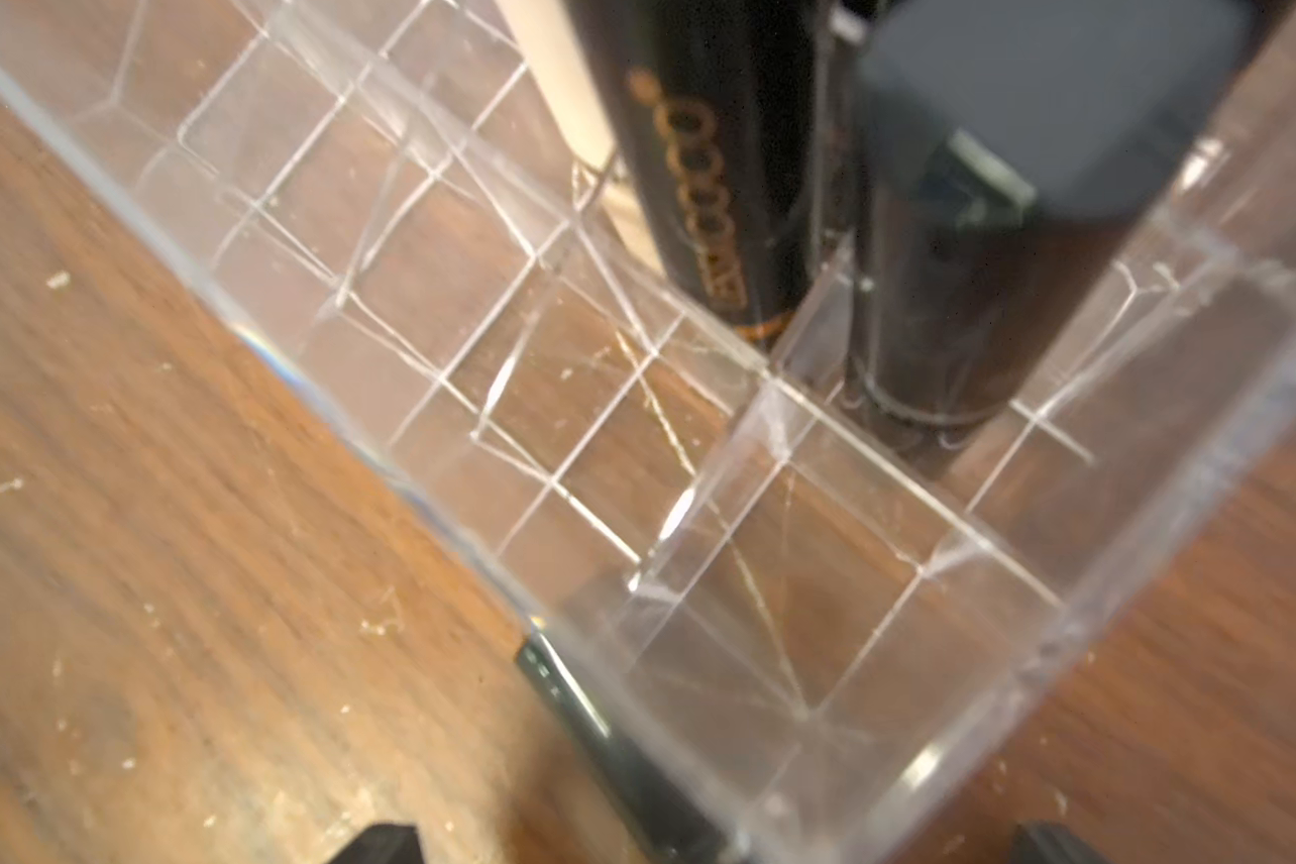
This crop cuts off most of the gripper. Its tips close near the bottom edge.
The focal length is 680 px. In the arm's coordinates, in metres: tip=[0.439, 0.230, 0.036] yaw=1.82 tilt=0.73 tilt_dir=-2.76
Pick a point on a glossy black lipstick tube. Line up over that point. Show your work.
Glossy black lipstick tube: at (716, 136)
Where the gripper would land: (686, 855)
Error right in the image ≈ 0.008 m
Error up in the image ≈ 0.064 m
Image right, in the arm's axes = (cos(yaw), sin(yaw)) = (cos(1.82), sin(1.82)) = (-0.247, 0.969)
Image up, in the arm's axes = (-sin(yaw), cos(yaw)) = (-0.969, -0.247)
Move = error right * image right + error up * image up = 0.008 * (-0.247, 0.969) + 0.064 * (-0.969, -0.247) = (-0.064, -0.008) m
Target = tip + move = (0.439, 0.230) + (-0.064, -0.008) = (0.375, 0.222) m
Length of the move = sqrt((-0.064)^2 + (-0.008)^2) = 0.064 m
Lined up to begin with (within 0.02 m)? 0.064 >= 0.02, so no
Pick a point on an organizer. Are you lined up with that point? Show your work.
Organizer: at (244, 39)
Where the gripper would land: (686, 855)
Error right in the image ≈ -0.111 m
Error up in the image ≈ 0.157 m
Image right, in the arm's axes = (cos(yaw), sin(yaw)) = (cos(1.82), sin(1.82)) = (-0.247, 0.969)
Image up, in the arm's axes = (-sin(yaw), cos(yaw)) = (-0.969, -0.247)
Move = error right * image right + error up * image up = -0.111 * (-0.247, 0.969) + 0.157 * (-0.969, -0.247) = (-0.125, -0.146) m
Target = tip + move = (0.439, 0.230) + (-0.125, -0.146) = (0.314, 0.084) m
Length of the move = sqrt((-0.125)^2 + (-0.146)^2) = 0.192 m
Lined up (within 0.02 m)? 0.192 >= 0.02, so no
